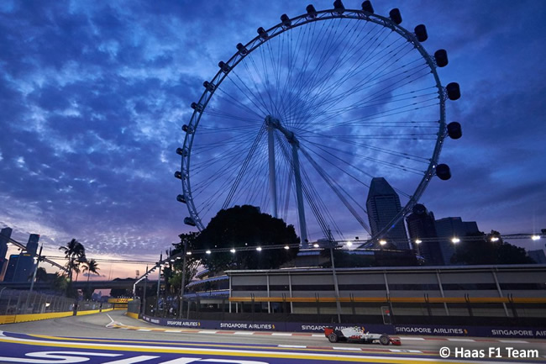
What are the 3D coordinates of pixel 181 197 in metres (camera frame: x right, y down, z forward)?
(-16.80, 2.94, 50.69)

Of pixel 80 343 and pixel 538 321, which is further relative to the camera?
pixel 538 321

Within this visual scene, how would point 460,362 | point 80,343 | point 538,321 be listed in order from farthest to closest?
point 538,321 > point 80,343 > point 460,362

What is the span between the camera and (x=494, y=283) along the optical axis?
33.4 m

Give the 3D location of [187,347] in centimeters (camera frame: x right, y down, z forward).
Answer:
(-429, 832, 1383)

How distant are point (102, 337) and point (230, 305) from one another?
22.4 m

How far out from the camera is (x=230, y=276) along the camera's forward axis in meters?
42.1

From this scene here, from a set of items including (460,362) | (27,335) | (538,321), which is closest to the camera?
(460,362)

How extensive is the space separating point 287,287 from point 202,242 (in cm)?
2315

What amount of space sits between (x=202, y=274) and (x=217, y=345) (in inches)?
2438

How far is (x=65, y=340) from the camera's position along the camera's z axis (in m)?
16.3

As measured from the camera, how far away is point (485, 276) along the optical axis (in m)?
34.0

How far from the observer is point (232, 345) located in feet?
51.1

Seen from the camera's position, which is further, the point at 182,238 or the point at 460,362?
the point at 182,238

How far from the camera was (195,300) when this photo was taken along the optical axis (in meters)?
60.8

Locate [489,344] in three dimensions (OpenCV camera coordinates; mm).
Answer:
(14282, 10704, 18156)

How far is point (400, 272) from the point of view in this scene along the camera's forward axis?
35906 millimetres

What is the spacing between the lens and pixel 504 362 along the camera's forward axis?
10609 mm

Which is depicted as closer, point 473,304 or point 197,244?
point 473,304

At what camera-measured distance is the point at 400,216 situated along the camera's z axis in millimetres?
38844

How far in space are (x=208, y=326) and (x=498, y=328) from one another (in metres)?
26.7

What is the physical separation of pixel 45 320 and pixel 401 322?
42471 millimetres

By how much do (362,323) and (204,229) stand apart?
34.1m
